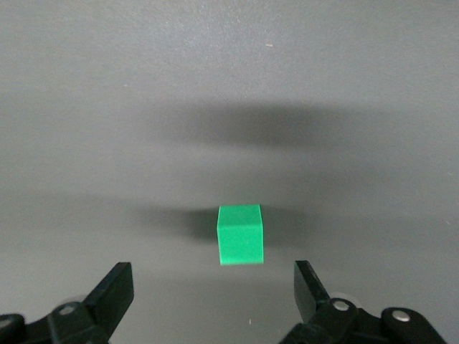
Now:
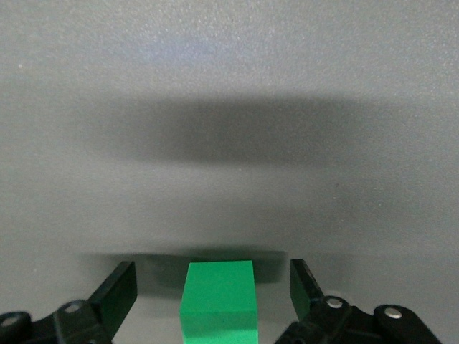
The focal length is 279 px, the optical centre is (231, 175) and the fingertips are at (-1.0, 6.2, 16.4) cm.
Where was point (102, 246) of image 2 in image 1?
[153, 202]
